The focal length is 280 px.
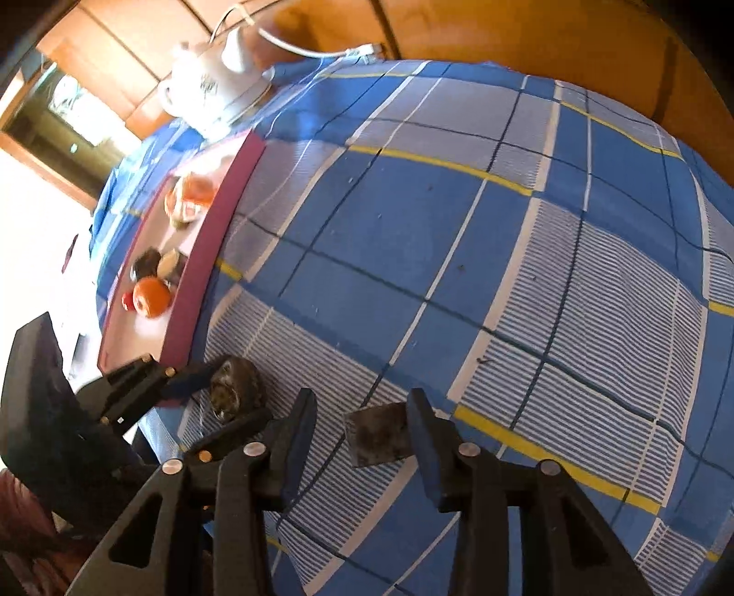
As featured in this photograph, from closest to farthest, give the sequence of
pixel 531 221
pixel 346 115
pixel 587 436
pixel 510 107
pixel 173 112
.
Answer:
pixel 587 436, pixel 531 221, pixel 510 107, pixel 346 115, pixel 173 112

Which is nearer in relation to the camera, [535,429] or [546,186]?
[535,429]

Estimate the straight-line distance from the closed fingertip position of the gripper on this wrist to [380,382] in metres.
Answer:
0.031

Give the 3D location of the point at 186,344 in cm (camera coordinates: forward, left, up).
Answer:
(20.5, 14.7, -2.0)

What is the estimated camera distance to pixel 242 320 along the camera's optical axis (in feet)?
0.663

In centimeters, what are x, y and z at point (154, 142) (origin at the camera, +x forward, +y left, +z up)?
(58.6, 66.2, 57.3)

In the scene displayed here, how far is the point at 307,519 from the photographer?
5.57 inches

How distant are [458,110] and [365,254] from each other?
0.596ft

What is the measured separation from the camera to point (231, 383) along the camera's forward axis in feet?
0.501

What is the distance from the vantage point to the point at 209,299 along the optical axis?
0.221 m

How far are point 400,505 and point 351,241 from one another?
172 millimetres

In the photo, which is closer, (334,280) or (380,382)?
(380,382)

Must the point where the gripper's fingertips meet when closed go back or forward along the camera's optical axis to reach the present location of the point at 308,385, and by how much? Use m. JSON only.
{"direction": "forward", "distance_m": 0.042}

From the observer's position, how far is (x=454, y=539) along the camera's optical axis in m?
0.113

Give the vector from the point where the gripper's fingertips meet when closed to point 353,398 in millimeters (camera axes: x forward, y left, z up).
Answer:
(31, 5, -9)

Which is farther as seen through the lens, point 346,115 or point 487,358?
point 346,115

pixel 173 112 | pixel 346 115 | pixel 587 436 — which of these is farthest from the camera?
pixel 173 112

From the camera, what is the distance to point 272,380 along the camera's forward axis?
179 millimetres

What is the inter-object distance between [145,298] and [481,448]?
28.3cm

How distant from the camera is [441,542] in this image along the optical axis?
0.115 meters

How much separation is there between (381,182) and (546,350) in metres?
0.167

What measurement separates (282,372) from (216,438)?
0.064 metres

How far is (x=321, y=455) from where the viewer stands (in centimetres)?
15.4

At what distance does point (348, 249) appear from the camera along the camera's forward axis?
193mm

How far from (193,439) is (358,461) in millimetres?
157

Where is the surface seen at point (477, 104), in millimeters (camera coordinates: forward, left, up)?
(198, -114, 211)

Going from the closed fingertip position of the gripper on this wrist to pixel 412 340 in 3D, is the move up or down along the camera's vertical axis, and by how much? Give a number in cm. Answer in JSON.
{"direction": "up", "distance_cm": 2.5}
